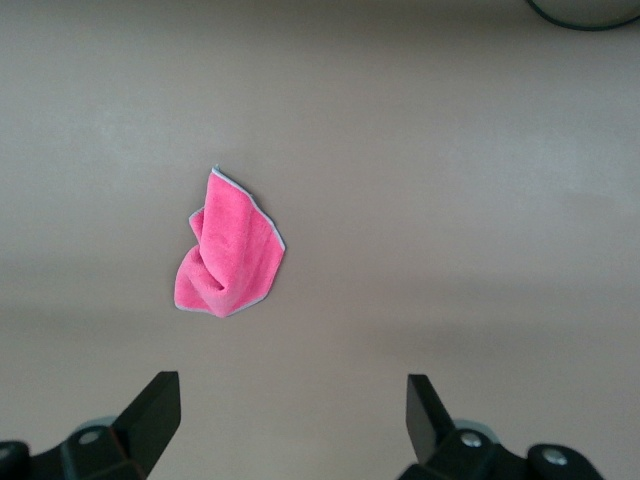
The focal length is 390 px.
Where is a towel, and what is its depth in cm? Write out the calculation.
Position in the image: (225, 275)
Endpoints: (219, 316), (246, 191)
Apparent size = sqrt((246 - 219)^2 + (316 - 191)^2) = 128 px
Actual size ≈ 18.3 cm
Distance = focal length * actual size / apparent size = 390 * 18.3 / 128 = 55.8 cm
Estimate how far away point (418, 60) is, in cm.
53.7
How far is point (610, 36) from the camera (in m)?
0.540
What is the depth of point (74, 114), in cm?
53.3
